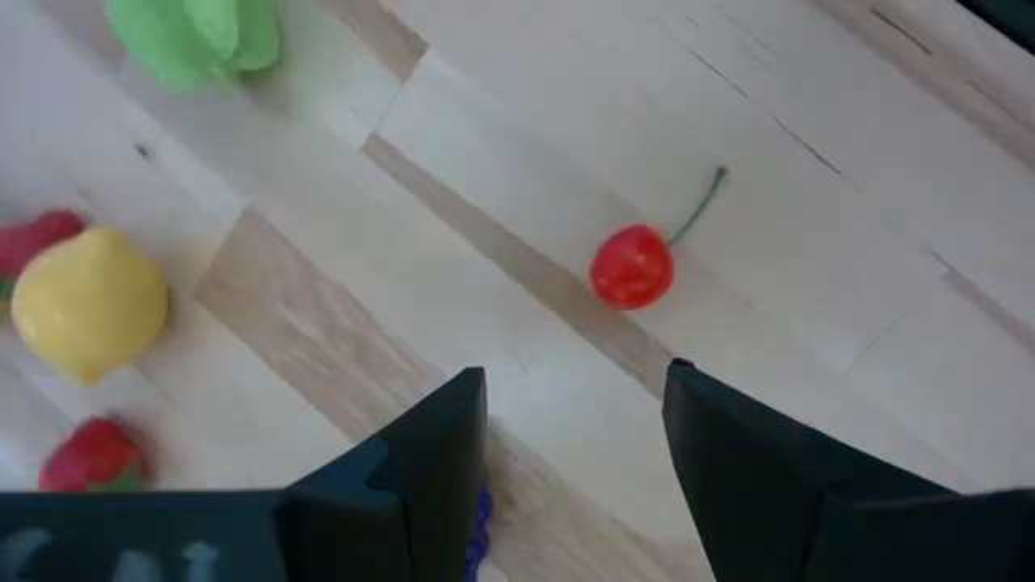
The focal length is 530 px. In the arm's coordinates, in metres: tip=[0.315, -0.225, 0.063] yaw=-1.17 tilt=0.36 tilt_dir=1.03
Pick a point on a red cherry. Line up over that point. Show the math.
Red cherry: pixel (629, 265)
Spot straight below the gripper: (598, 341)
Offset right in the image ~ 0.011 m
Offset up in the image ~ 0.025 m
Image right, in the arm's axes = (cos(yaw), sin(yaw)) = (cos(-1.17), sin(-1.17)) = (0.390, -0.921)
Image up, in the arm's axes = (-sin(yaw), cos(yaw)) = (0.921, 0.390)
Move = offset right * image right + offset up * image up = 0.011 * (0.390, -0.921) + 0.025 * (0.921, 0.390) = (0.027, 0.000) m
Target = tip + move = (0.315, -0.225) + (0.027, 0.000) = (0.342, -0.225) m
Length of the move = sqrt(0.027**2 + 0.000**2) = 0.027 m
Lined up before moving (within 0.02 m)? 0.027 >= 0.02, so no
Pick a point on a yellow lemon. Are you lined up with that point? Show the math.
Yellow lemon: pixel (89, 299)
Spot straight below the gripper: (598, 341)
Offset right in the image ~ -0.169 m
Offset up in the image ~ 0.014 m
Image right, in the arm's axes = (cos(yaw), sin(yaw)) = (cos(-1.17), sin(-1.17)) = (0.390, -0.921)
Image up, in the arm's axes = (-sin(yaw), cos(yaw)) = (0.921, 0.390)
Move = offset right * image right + offset up * image up = -0.169 * (0.390, -0.921) + 0.014 * (0.921, 0.390) = (-0.053, 0.161) m
Target = tip + move = (0.315, -0.225) + (-0.053, 0.161) = (0.262, -0.064) m
Length of the move = sqrt((-0.053)**2 + 0.161**2) = 0.169 m
Lined up (within 0.02 m)? 0.169 >= 0.02, so no
